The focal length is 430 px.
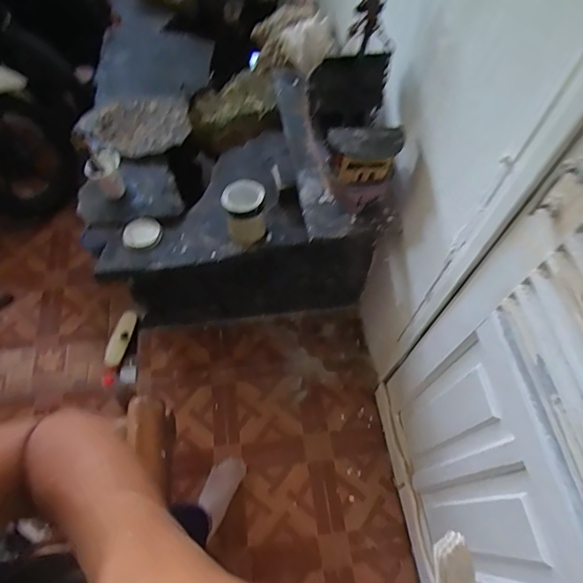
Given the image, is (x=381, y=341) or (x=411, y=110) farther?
(x=381, y=341)

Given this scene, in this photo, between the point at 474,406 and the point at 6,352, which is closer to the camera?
the point at 474,406

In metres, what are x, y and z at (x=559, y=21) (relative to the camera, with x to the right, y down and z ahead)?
(0.340, -0.343, 0.544)

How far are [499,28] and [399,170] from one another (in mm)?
414

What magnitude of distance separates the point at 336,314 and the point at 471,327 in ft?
2.755

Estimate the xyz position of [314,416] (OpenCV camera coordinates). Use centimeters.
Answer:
(8.1, 43.3, 148.6)

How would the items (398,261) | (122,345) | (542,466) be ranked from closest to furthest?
(542,466) → (398,261) → (122,345)

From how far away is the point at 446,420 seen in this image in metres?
1.001

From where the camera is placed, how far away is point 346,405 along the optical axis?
4.903ft

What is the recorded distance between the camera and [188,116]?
1468 millimetres

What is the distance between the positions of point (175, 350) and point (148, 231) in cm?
52.1

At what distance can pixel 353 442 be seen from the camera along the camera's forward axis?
4.699ft

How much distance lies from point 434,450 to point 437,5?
985mm

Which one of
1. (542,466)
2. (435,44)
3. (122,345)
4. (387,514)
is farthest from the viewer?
(122,345)

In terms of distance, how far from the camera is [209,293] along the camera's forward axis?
4.821 feet

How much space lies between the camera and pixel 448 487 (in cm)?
102.9

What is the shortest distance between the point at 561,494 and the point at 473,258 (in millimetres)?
395

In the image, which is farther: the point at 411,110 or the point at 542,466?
the point at 411,110

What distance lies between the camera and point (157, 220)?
125.6cm

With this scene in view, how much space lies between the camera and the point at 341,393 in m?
1.513

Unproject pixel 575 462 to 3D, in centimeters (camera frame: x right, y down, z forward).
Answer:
(39.1, 23.5, 59.0)

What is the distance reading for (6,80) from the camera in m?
1.719

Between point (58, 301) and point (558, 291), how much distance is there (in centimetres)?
166.3
